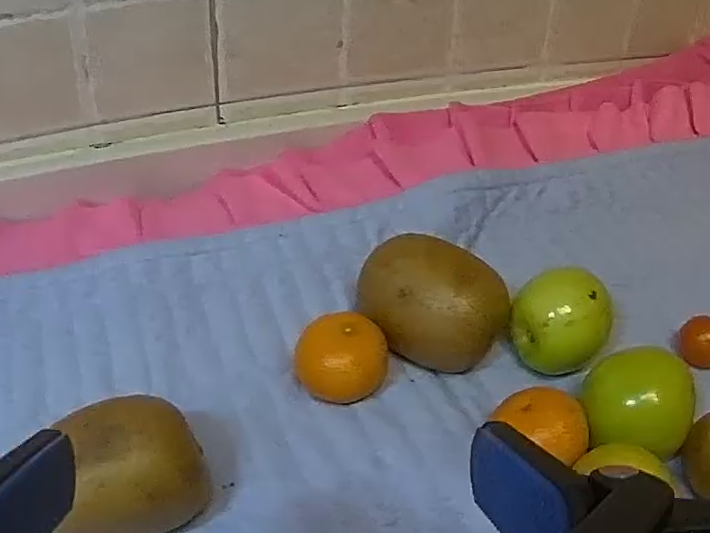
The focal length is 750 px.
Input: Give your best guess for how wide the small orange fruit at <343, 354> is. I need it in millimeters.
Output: I'd say 38 mm.
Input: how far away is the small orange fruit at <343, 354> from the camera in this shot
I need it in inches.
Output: Around 11.5 in.
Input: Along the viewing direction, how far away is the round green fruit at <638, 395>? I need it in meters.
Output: Depth: 0.261 m.
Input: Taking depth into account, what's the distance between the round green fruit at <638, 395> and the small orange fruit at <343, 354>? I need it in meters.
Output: I get 0.118 m.
